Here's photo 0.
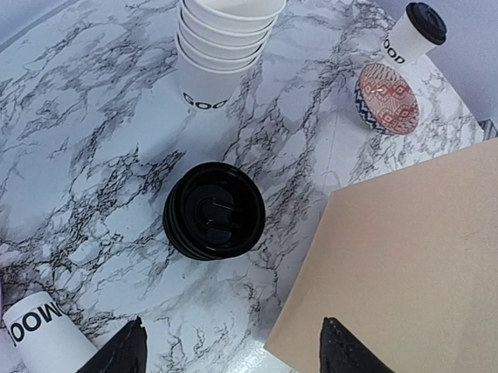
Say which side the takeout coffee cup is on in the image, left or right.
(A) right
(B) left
B
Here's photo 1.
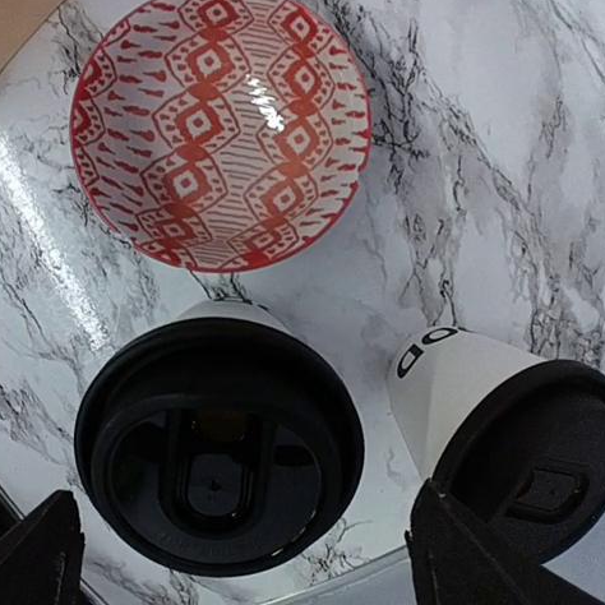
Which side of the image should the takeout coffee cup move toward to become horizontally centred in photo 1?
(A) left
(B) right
A
